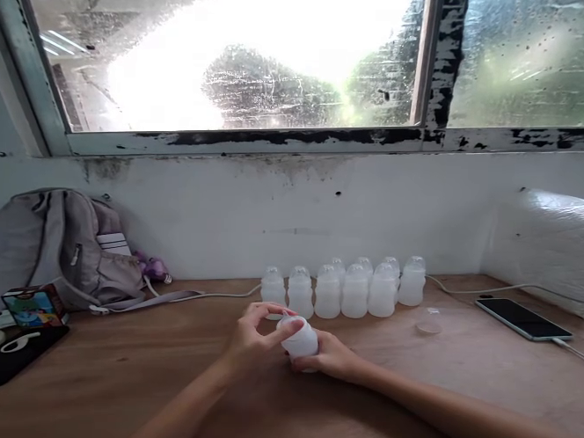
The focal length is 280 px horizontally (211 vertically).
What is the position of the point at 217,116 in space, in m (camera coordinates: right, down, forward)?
(-1.044, -1.851, 4.369)

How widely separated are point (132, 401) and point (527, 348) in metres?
0.58

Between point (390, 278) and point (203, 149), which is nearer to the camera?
point (390, 278)

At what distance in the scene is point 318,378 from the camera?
32.8 cm

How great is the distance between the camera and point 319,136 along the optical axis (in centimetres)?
72.1

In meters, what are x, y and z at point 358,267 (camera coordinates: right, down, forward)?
(0.125, 0.123, 0.504)

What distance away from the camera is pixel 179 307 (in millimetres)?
586

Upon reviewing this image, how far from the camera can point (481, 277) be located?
73.6 centimetres

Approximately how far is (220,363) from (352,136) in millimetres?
681

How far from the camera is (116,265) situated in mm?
641

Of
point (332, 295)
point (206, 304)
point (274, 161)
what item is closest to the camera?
point (332, 295)

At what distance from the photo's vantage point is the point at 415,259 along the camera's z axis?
1.811 feet

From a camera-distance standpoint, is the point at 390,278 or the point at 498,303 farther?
the point at 498,303

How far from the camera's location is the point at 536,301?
1.864ft

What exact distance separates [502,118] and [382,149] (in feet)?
1.12

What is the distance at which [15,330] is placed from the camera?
0.49m

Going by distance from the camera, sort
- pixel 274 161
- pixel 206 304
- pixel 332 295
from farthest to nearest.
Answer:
1. pixel 274 161
2. pixel 206 304
3. pixel 332 295

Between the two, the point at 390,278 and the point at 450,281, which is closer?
the point at 390,278

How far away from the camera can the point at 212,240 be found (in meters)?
0.75

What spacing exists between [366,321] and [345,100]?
7413mm

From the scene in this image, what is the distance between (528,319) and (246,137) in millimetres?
852

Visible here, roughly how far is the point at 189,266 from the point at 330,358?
1.892 ft

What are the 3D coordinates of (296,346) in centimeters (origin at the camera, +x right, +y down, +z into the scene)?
(0.6, 22.1, 33.3)
